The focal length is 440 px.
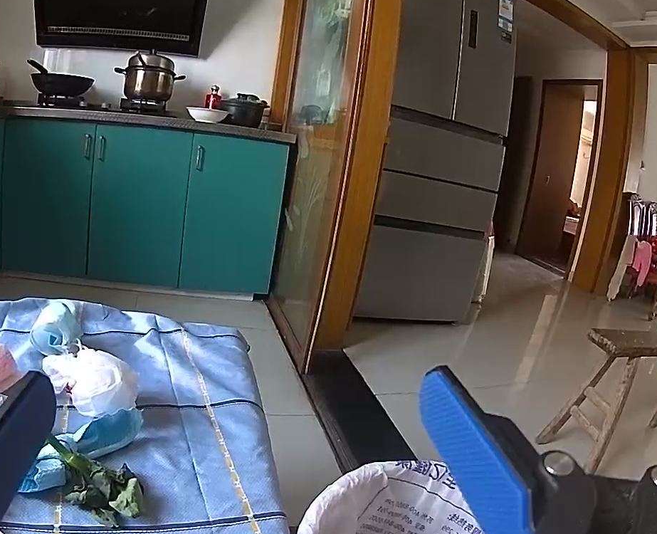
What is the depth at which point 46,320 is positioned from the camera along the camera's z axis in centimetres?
42.8

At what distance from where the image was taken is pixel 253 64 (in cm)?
217.4

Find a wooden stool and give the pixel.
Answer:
[656, 344]

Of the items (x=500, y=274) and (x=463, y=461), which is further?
(x=500, y=274)

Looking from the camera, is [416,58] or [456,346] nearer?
[416,58]

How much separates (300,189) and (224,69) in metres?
0.921

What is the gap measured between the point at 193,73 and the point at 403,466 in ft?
7.216

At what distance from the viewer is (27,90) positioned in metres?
1.762

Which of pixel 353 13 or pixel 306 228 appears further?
pixel 306 228

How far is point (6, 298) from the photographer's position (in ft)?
4.660

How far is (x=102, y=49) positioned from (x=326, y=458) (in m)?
2.150

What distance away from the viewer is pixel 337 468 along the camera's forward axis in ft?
3.560

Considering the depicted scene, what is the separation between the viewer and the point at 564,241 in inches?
194.51

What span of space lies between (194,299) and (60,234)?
26.75 inches

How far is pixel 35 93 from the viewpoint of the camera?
5.856ft

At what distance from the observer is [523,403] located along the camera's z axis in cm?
159.2

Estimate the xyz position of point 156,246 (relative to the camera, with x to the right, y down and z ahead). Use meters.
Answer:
(-0.747, -0.087, 1.807)

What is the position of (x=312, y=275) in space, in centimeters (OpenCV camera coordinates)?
(-5.8, 3.1, 155.8)
